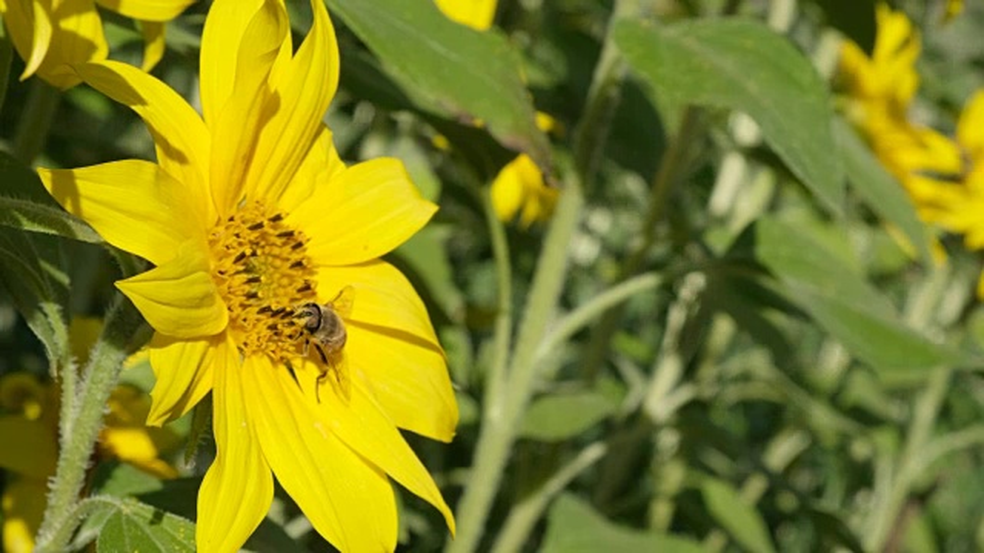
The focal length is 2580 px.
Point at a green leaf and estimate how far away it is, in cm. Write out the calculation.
Position in the image: (744, 86)
Edge pixels: (621, 20), (841, 168)
Apparent span = √((841 - 621)² + (168 - 20)²) = 265 px
Physical span ≈ 4.6 cm
Depth = focal length · physical span / apparent span = 2580 · 4.6 / 265 = 44.8 cm
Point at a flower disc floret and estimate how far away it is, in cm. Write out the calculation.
Position in the image: (262, 280)
Edge pixels: (249, 203), (275, 358)
Apparent span = √((275 - 249)² + (358 - 203)²) = 157 px
Physical span ≈ 2.4 cm
Depth = focal length · physical span / apparent span = 2580 · 2.4 / 157 = 39.4 cm
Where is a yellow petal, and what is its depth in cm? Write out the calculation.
Position in the image: (374, 437)
Edge pixels: (303, 366), (454, 519)
Apparent span = √((454 - 303)² + (519 - 366)²) = 215 px
Physical span ≈ 3.2 cm
Depth = focal length · physical span / apparent span = 2580 · 3.2 / 215 = 38.4 cm
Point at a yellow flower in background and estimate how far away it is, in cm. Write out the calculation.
Position in the image: (523, 192)
Edge pixels: (506, 165), (538, 220)
Apparent span = √((538 - 506)² + (220 - 165)²) = 64 px
Physical span ≈ 1.6 cm
Depth = focal length · physical span / apparent span = 2580 · 1.6 / 64 = 64.5 cm
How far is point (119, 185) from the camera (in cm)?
35.4
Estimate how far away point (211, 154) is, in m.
0.377
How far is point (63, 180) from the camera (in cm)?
35.1
